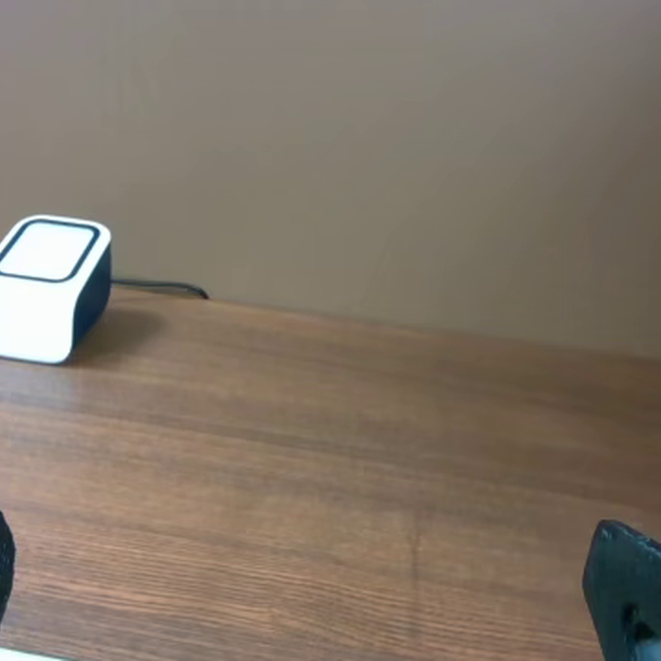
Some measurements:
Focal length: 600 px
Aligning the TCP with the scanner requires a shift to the left.
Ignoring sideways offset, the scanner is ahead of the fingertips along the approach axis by 36.7 cm.
